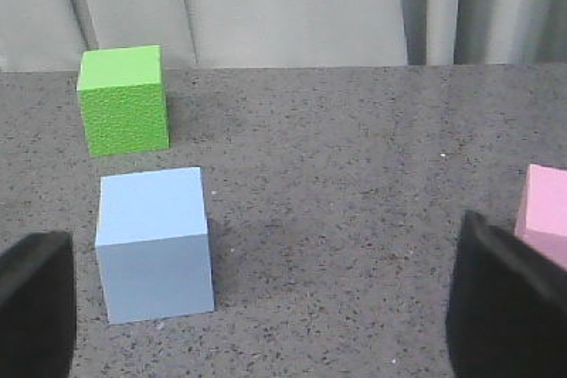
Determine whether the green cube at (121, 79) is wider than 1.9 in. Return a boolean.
true
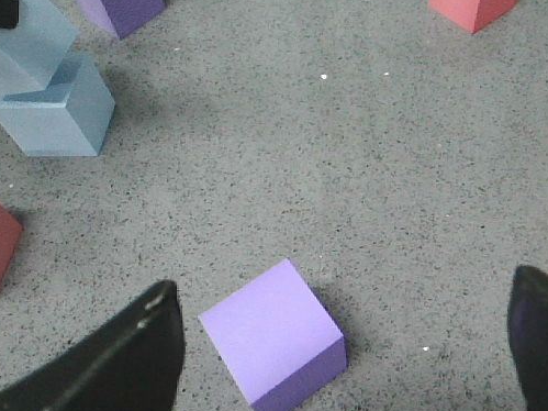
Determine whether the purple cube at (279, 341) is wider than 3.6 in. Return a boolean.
false
